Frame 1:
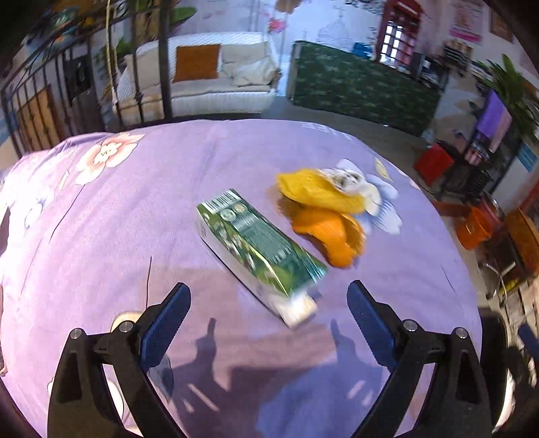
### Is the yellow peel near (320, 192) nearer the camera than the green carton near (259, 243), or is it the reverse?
The green carton

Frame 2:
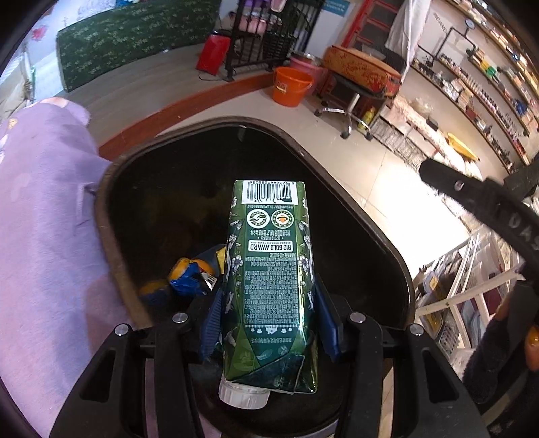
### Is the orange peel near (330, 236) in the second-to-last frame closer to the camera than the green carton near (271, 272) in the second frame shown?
No

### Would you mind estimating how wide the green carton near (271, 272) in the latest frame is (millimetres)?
~45 mm

